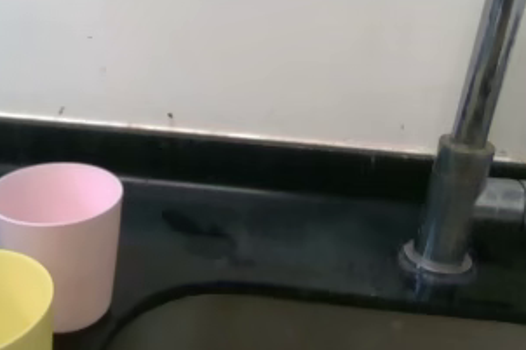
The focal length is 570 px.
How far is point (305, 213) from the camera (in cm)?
48.8
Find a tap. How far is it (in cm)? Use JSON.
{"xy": [471, 197], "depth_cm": 38.6}
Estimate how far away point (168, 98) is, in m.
0.507
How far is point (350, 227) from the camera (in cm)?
47.0
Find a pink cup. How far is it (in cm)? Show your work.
Location: (53, 201)
Edge pixels: (53, 164), (53, 329)
Apparent span = 329 - 164 = 165 px
Real span: about 10.2 cm
Depth = focal length * real span / apparent span = 570 * 10.2 / 165 = 35.2 cm
